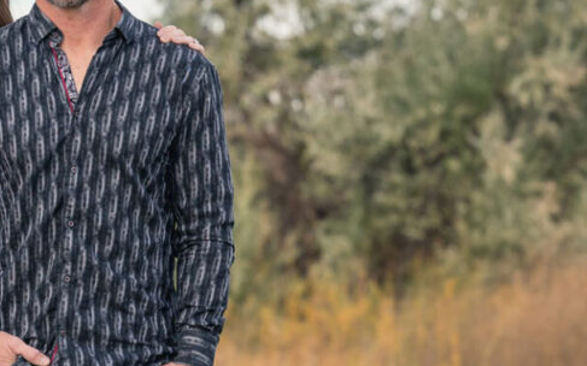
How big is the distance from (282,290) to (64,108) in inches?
381

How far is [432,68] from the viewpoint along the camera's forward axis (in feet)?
38.6

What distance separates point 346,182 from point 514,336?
3996mm

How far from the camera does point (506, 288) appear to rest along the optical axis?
410 inches

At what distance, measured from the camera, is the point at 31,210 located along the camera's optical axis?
2358 millimetres

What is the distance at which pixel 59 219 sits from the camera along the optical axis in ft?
7.71

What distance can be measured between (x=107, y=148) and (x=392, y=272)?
10028 millimetres

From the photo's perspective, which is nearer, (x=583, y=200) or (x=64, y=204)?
(x=64, y=204)

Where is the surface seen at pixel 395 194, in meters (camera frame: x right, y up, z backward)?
(1.04, -0.12, -11.95)

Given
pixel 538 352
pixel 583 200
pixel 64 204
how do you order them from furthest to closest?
pixel 583 200 > pixel 538 352 > pixel 64 204

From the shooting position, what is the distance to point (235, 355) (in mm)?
9277

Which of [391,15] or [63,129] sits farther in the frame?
[391,15]

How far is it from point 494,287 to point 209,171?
9.01 meters

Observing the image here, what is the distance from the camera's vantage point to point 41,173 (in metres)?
2.36

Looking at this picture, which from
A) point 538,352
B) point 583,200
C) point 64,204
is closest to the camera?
point 64,204

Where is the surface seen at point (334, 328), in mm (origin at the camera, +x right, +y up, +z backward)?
(347, -1218, -9930)

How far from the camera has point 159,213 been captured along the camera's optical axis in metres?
2.41

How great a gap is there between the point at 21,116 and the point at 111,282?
0.38m

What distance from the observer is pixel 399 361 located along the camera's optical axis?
8838mm

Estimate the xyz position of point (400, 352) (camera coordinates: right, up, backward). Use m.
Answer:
(0.81, -1.28, -8.94)

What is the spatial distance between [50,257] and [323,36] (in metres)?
10.5

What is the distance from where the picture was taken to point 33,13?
8.13 ft
